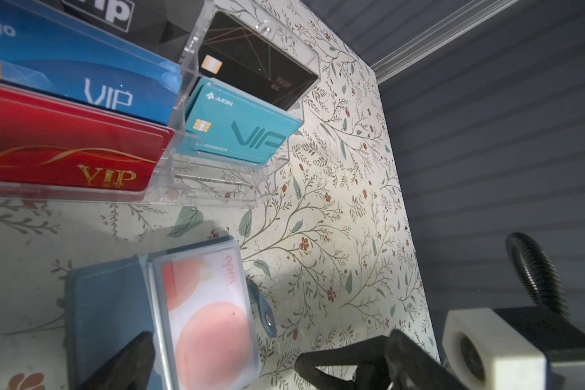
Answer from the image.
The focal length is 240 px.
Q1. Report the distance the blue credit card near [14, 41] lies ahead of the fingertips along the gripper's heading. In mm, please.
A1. around 50 mm

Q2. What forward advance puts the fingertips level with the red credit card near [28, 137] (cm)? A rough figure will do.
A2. around 5 cm

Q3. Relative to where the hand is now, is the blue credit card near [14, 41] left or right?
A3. left

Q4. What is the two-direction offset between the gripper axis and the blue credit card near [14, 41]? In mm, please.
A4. 98 mm left / 102 mm up

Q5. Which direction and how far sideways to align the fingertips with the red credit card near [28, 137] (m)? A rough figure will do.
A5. 0.11 m left

